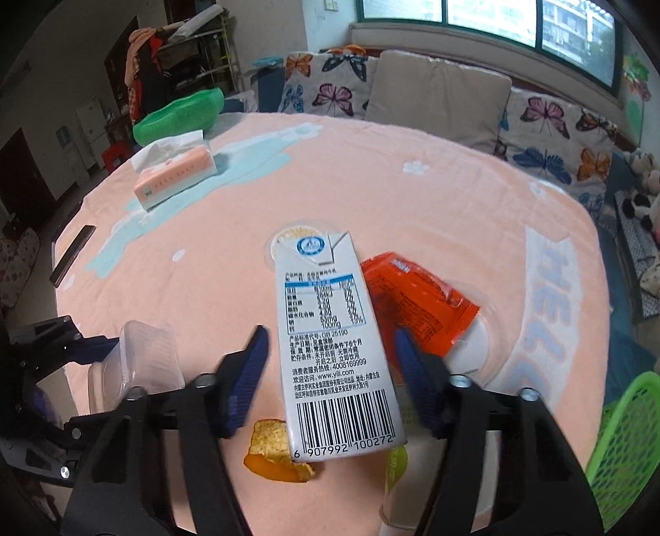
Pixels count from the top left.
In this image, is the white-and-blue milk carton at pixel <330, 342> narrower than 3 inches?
yes

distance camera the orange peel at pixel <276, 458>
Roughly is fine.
about 12 centimetres

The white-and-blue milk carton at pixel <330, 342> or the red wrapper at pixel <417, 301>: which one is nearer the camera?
the white-and-blue milk carton

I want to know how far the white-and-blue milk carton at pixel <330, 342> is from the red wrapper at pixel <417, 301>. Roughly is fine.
about 11 centimetres

